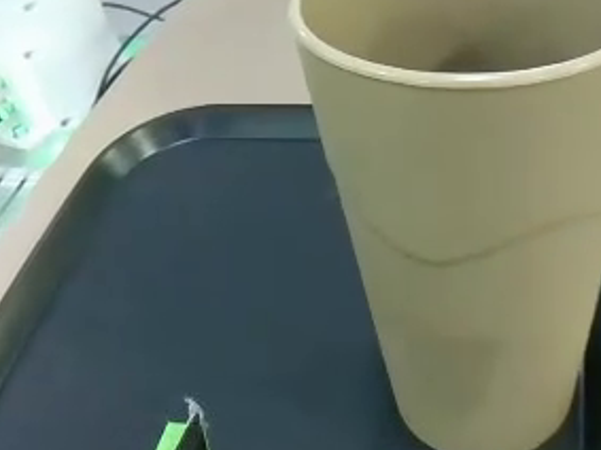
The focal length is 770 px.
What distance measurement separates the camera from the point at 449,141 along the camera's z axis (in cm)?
14.8

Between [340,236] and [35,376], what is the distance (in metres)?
0.146

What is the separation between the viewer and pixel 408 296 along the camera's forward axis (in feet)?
0.636

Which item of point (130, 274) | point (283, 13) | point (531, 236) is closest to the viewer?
point (531, 236)

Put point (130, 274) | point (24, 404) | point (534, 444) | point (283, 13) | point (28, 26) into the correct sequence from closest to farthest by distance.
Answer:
point (534, 444), point (24, 404), point (130, 274), point (283, 13), point (28, 26)

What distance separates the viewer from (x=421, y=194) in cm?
16.2

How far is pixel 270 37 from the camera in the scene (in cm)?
49.7

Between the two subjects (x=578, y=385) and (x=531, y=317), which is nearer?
(x=531, y=317)

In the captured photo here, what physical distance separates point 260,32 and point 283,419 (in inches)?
11.92

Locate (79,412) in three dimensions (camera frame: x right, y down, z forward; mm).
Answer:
(-89, 73, 292)

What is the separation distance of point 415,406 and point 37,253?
203 mm

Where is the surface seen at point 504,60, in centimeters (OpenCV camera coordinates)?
(5.8, -4.8, 21.4)

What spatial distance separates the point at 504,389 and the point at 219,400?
0.380 ft

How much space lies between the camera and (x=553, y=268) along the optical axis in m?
0.178

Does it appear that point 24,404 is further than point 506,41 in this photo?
Yes

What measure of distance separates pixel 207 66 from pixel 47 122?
10.79 inches

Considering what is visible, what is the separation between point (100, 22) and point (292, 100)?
35.1 centimetres

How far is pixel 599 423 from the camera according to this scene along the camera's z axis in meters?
0.241

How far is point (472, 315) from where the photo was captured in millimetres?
189

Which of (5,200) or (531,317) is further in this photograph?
(5,200)

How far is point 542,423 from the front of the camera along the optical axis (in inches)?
9.27

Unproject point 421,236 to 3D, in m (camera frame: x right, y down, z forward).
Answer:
(0.027, 0.003, 0.173)

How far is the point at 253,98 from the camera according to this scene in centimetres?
44.1
